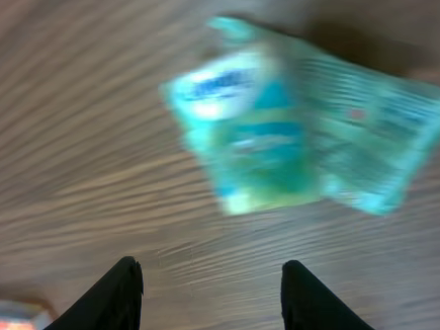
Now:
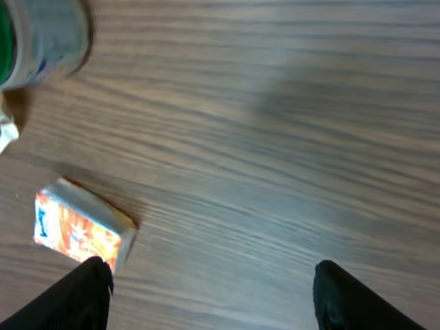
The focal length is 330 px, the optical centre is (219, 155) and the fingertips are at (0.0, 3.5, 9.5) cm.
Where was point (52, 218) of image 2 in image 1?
out of view
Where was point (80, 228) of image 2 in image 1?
out of view
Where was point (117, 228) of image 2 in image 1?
[29, 316]
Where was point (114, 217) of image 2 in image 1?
[26, 309]
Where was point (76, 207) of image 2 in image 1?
out of view
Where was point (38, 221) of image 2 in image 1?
out of view
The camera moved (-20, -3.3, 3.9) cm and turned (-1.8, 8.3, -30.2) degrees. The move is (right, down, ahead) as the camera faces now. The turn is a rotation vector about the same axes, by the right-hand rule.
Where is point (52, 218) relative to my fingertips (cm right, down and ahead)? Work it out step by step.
Match in image 1: out of view, so can't triangulate
Estimated depth ≈ 24.2 cm
Right of the camera ≈ -12.4 cm
Down from the camera ≈ 4.6 cm
From the fingertips = (right, down, depth) - fingertips = (-12.4, 4.6, 24.2) - (0.0, 3.5, 9.5) = (-12.4, 1.1, 14.7) cm
Would the fingertips close on that exact spot? no
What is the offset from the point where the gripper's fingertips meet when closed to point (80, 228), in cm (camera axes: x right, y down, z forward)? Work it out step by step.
Match in image 1: out of view, so can't triangulate
Estimated depth ≈ 23.7 cm
Right of the camera = (x - centre x) · depth / focal length = (80 - 219) · 23.7 / 330 = -10.0 cm
Down from the camera = (y - centre y) · depth / focal length = (228 - 155) · 23.7 / 330 = 5.2 cm
From the fingertips = (right, down, depth) - fingertips = (-10.0, 5.2, 23.7) - (0.0, 3.5, 9.5) = (-10.0, 1.7, 14.2) cm
Would the fingertips close on that exact spot? no
